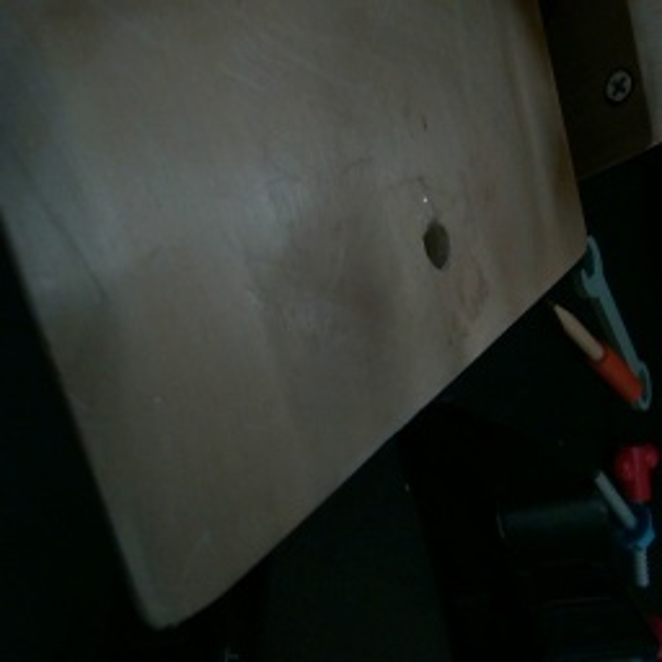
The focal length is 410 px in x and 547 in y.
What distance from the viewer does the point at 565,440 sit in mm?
335

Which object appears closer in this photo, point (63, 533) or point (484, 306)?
point (484, 306)

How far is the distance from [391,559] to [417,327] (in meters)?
0.17

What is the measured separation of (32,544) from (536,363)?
323 mm

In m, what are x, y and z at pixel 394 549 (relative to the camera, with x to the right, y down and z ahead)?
(0.035, 0.090, 0.226)

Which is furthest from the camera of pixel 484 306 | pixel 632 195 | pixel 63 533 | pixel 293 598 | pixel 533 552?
pixel 632 195

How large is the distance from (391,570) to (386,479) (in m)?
0.04

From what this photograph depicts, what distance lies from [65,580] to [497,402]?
25.9cm

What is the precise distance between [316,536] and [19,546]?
4.71 inches

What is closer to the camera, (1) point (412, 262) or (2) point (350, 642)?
(1) point (412, 262)

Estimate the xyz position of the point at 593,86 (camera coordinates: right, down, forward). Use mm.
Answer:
(90, -64, 137)

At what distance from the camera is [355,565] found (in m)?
0.21

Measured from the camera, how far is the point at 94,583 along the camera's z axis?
0.480ft

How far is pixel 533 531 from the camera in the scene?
7.1 centimetres

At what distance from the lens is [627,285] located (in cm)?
42.7

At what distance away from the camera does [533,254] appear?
0.12m

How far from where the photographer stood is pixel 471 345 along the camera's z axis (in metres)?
0.10

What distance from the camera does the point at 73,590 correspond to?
14.3cm

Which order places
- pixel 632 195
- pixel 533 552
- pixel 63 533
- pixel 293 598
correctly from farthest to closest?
1. pixel 632 195
2. pixel 293 598
3. pixel 63 533
4. pixel 533 552

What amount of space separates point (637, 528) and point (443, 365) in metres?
0.38

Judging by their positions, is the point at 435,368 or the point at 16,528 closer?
the point at 435,368

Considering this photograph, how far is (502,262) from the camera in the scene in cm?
10.8

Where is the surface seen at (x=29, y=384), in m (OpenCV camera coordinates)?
(-0.106, 0.013, 0.140)
